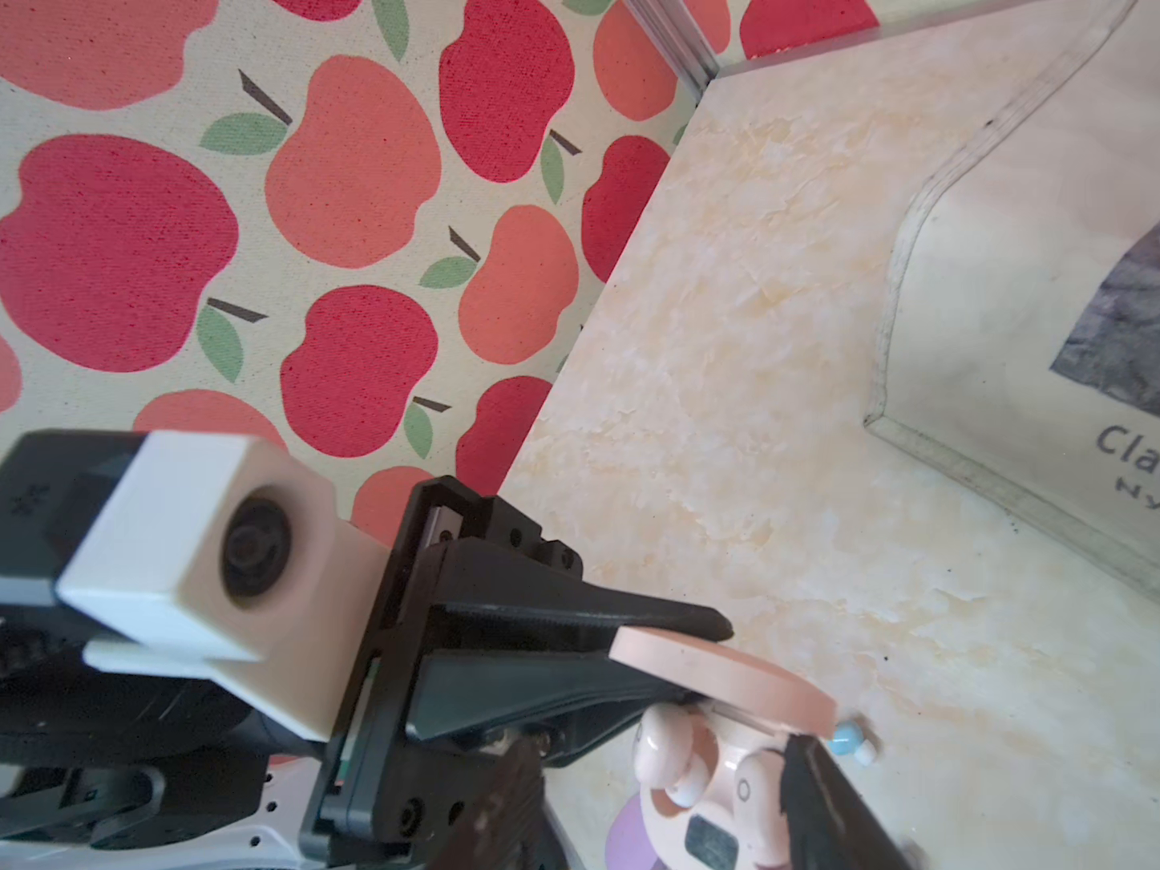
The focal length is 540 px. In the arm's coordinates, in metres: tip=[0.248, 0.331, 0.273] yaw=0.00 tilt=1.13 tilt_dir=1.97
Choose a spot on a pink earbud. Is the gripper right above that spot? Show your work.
Pink earbud: at (757, 776)
Where the gripper would land: (991, 790)
Gap right in the image ≈ -0.005 m
Gap up in the image ≈ 0.000 m
Image right, in the arm's axes = (cos(yaw), sin(yaw)) = (cos(0.00), sin(0.00)) = (1.000, 0.000)
Image up, in the arm's axes = (-sin(yaw), cos(yaw)) = (0.000, 1.000)
Move = gap right * image right + gap up * image up = -0.005 * (1.000, 0.000) + 0.000 * (0.000, 1.000) = (-0.005, 0.000) m
Goal = tip + move = (0.248, 0.331) + (-0.005, 0.000) = (0.243, 0.331) m
Length of the move = sqrt((-0.005)^2 + 0.000^2) = 0.005 m
Lined up (within 0.02 m)? 0.005 < 0.02, so yes
